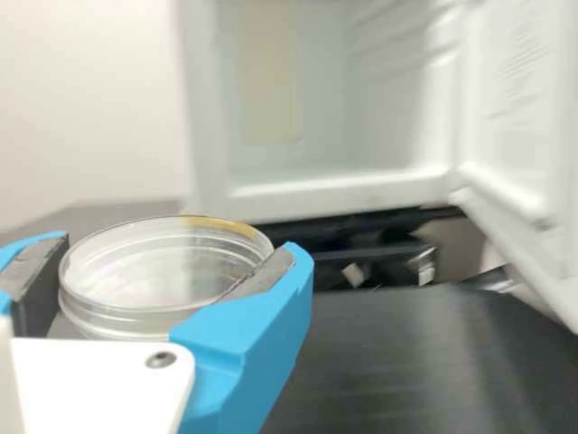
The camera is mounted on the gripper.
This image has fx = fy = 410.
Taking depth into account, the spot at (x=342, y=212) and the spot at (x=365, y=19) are 30.6 cm apart.
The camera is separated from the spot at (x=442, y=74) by 46.1 cm.
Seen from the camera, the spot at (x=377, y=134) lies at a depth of 60.3 cm.
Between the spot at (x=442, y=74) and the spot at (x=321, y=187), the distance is 18.7 cm.
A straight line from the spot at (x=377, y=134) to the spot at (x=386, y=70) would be 9.0 cm long.
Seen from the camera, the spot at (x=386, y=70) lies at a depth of 55.5 cm.
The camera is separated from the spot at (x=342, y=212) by 46.4 cm.
